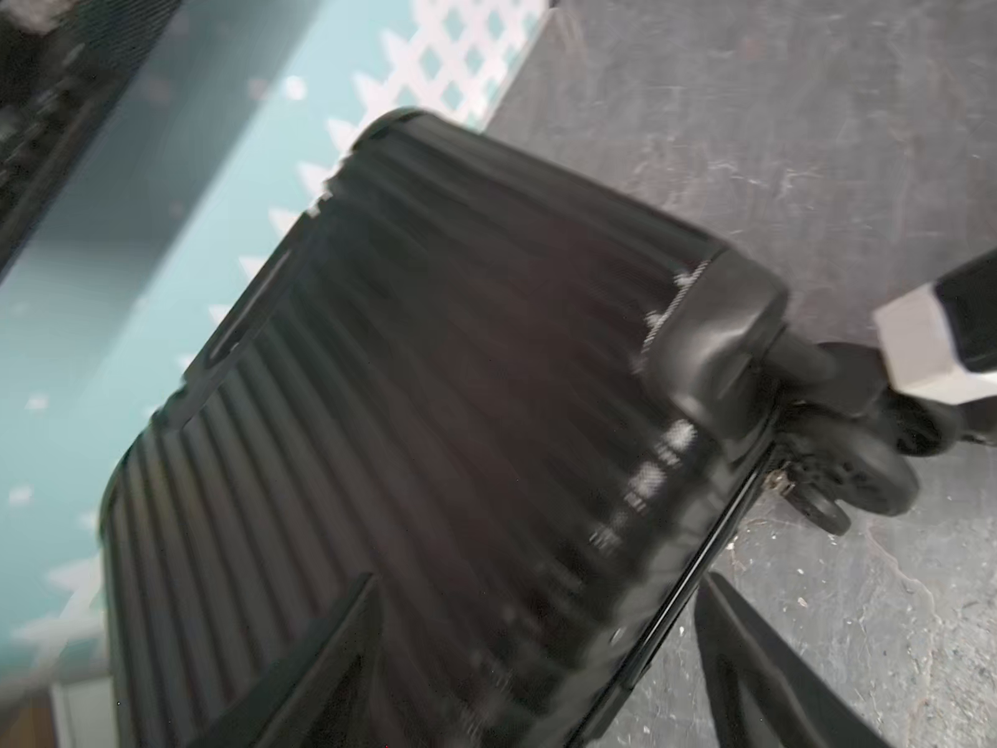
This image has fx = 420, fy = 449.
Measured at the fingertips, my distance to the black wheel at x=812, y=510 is 29.1 centimeters.
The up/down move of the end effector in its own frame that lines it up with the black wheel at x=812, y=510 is 13.4 centimeters down.
